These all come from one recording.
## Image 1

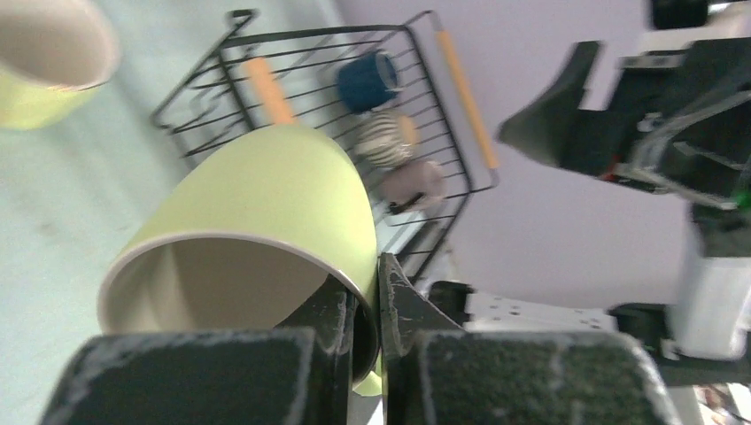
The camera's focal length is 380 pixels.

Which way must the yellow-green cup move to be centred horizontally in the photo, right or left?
right

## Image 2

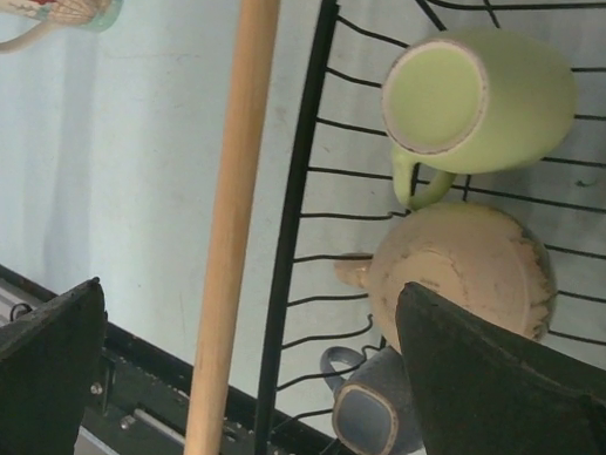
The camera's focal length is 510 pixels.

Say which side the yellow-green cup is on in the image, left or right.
right

